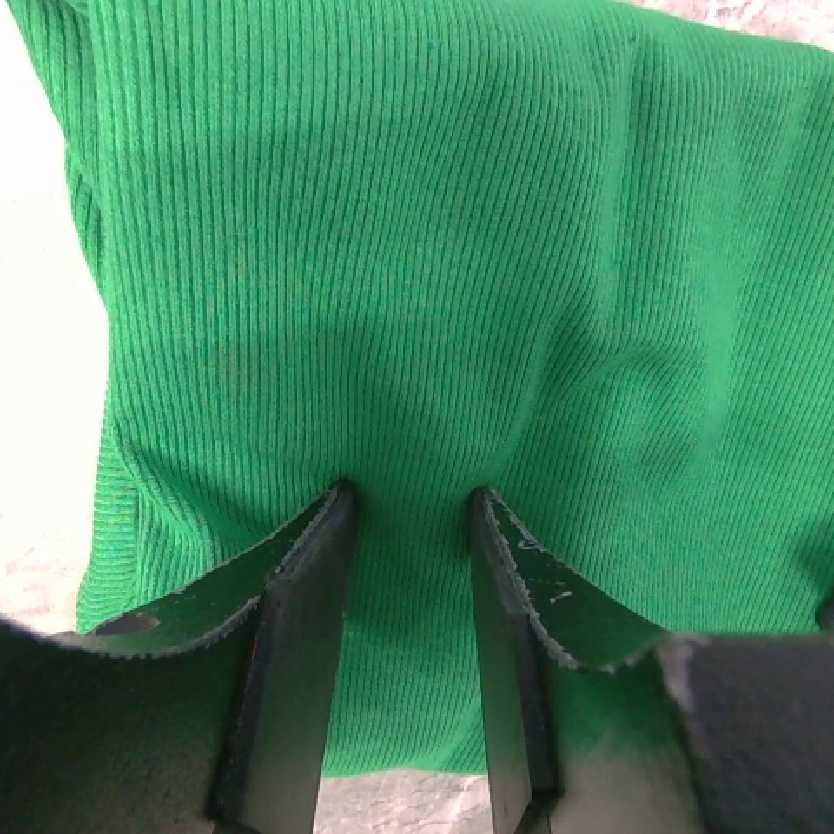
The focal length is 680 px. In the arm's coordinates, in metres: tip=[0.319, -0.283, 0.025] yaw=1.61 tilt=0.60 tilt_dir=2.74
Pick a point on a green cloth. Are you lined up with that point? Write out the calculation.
Green cloth: at (645, 273)
Going straight down, the gripper lands at: (410, 502)
Gap right in the picture ≈ 0.044 m
Gap up in the picture ≈ 0.050 m
Picture right, in the arm's axes = (cos(yaw), sin(yaw)) = (cos(1.61), sin(1.61)) = (-0.039, 0.999)
Picture up, in the arm's axes = (-sin(yaw), cos(yaw)) = (-0.999, -0.039)
Move = gap right * picture right + gap up * picture up = 0.044 * (-0.039, 0.999) + 0.050 * (-0.999, -0.039) = (-0.052, 0.042) m
Goal = tip + move = (0.319, -0.283) + (-0.052, 0.042) = (0.267, -0.241) m
Length of the move = sqrt((-0.052)^2 + 0.042^2) = 0.067 m
Lined up (within 0.02 m)? 0.067 >= 0.02, so no
